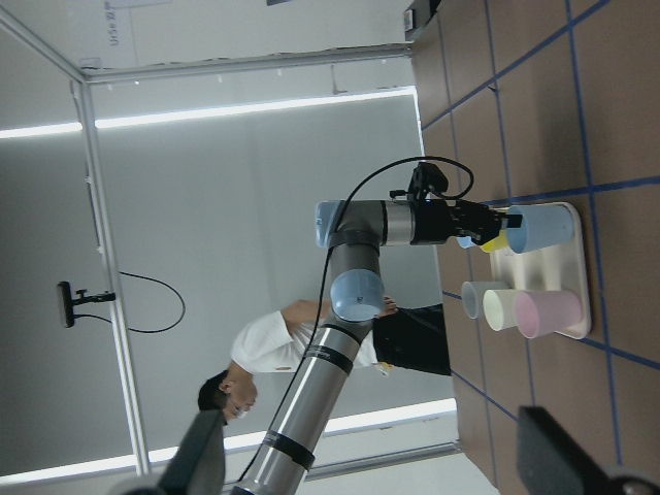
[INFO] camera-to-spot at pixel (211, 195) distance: 240 centimeters.
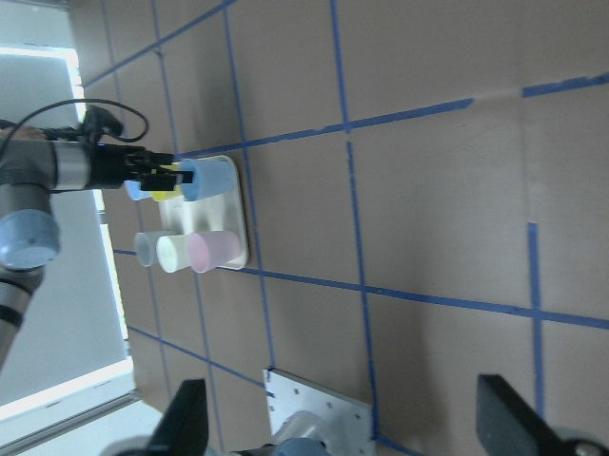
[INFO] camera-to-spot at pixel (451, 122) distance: 52 centimeters.
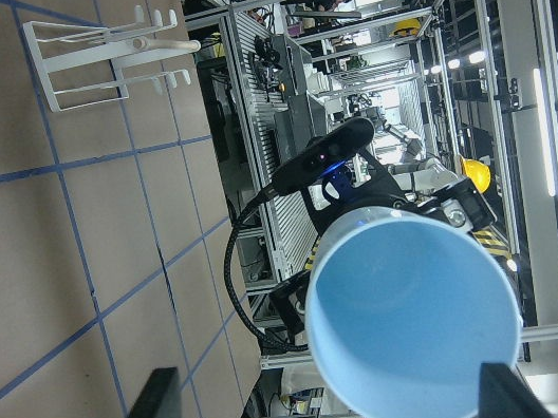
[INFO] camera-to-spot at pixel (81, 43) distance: 85 centimeters.
